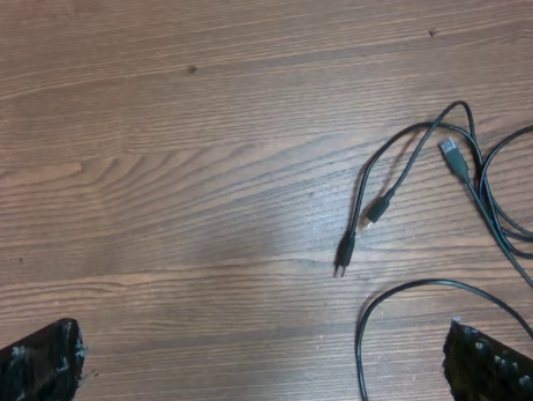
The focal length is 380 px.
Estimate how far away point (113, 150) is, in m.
0.40
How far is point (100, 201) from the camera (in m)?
0.40
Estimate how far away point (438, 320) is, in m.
0.37
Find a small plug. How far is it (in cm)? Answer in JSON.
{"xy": [450, 151], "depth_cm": 38.7}
